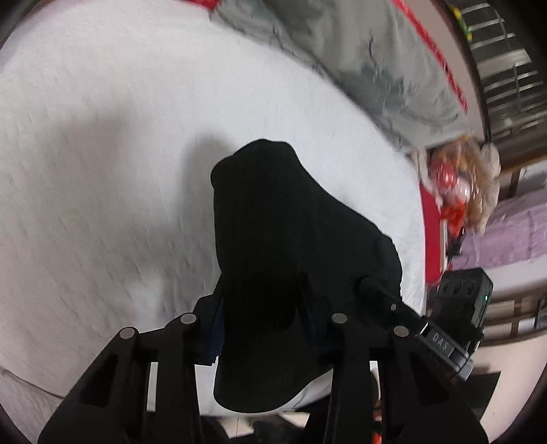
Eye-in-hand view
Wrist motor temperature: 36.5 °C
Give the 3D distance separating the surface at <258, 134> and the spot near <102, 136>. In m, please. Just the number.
0.148
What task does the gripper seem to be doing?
Handling a piece of cloth
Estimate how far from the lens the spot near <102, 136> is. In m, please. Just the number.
0.115
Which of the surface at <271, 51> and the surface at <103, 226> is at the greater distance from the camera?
surface at <271, 51>
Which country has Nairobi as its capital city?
Nairobi is the capital city of Kenya.
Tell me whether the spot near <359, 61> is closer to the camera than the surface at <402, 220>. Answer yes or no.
Yes.
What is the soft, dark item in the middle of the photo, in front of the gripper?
A piece of black cloth
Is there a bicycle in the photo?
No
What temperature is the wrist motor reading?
The wrist motor is reading 36.5 °C.
